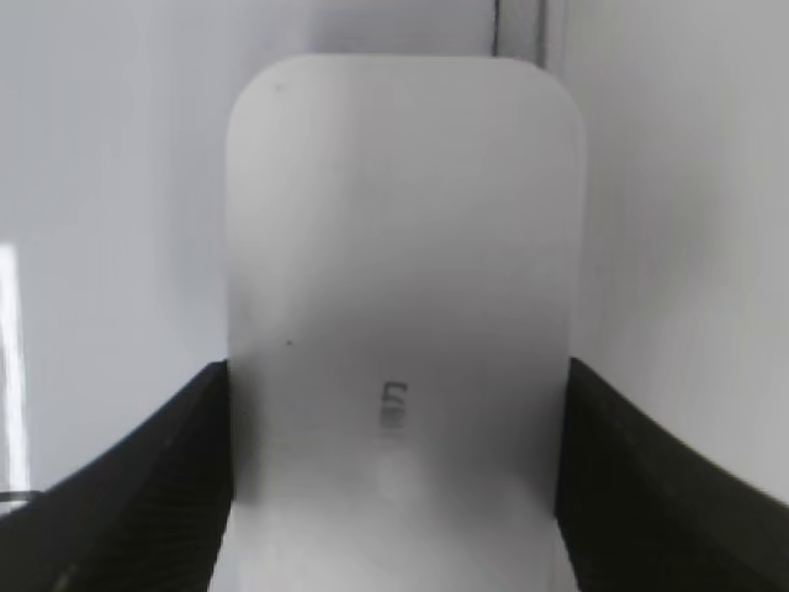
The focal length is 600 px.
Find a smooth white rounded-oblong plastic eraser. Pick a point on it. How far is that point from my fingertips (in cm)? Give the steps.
Where the fingertips would meet: pixel (391, 400), depth ≈ 12.1 cm
Smooth white rounded-oblong plastic eraser: pixel (407, 190), depth ≈ 10.0 cm
Forward = object depth − fingertip depth = 10.0 − 12.1 = -2.1 cm
Right of the fingertips ≈ 0.3 cm
Down from the fingertips ≈ -3.9 cm
Distance = √(forward² + right² + down²) = √((-2.1)² + 0.3² + (-3.9)²) = 4.4 cm
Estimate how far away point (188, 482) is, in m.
0.089
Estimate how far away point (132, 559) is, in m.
0.070
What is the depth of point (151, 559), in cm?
7.5
